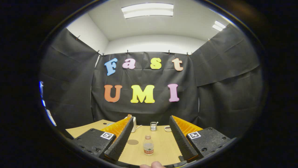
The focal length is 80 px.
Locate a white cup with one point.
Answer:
(135, 125)

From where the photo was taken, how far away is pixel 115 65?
4.190ft

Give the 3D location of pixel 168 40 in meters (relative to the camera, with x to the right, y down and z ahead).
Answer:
(0.495, -1.573, 1.806)

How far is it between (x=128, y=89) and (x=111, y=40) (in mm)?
2651

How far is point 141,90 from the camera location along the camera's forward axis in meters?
1.113

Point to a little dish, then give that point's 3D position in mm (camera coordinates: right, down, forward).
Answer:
[167,128], at (193, 552, 751)

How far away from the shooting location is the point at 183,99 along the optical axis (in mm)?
1073

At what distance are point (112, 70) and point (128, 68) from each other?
333 mm

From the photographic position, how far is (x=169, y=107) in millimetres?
1041

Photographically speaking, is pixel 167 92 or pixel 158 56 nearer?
pixel 167 92

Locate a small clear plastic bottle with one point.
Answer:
(148, 145)

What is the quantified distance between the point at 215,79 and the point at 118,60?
164.7 cm

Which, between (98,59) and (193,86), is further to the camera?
(98,59)

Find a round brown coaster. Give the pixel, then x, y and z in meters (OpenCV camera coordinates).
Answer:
(133, 142), at (-0.158, 0.546, 0.475)

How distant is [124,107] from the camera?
3.418 ft

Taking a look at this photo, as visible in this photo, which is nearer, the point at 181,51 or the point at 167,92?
the point at 167,92

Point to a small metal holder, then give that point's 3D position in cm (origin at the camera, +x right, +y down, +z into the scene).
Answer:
(153, 126), at (3.0, 51.7, 76.9)

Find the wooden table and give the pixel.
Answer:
[162, 144]

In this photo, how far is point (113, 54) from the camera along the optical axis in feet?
4.496

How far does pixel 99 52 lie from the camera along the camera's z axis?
1304mm

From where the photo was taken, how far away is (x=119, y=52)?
1379mm

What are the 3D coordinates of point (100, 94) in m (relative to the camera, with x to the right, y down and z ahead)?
(-0.893, 0.148, 1.114)

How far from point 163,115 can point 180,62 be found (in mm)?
1052
